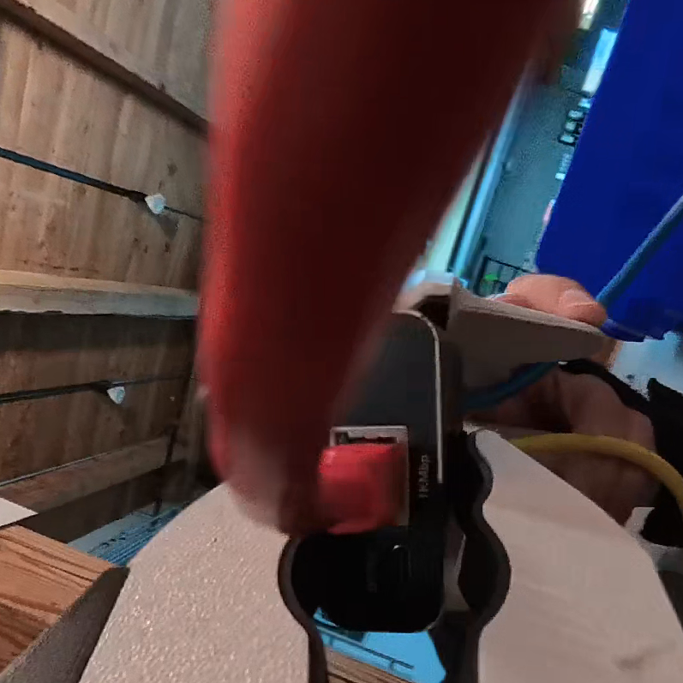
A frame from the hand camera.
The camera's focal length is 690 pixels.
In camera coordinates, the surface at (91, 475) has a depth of 186.2 in.
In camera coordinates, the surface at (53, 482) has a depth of 175.8 in.
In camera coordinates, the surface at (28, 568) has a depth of 38.3 in.
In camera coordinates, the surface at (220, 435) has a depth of 2.6 in.
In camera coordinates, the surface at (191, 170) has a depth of 211.2 in.
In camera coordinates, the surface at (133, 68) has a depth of 160.9 in.
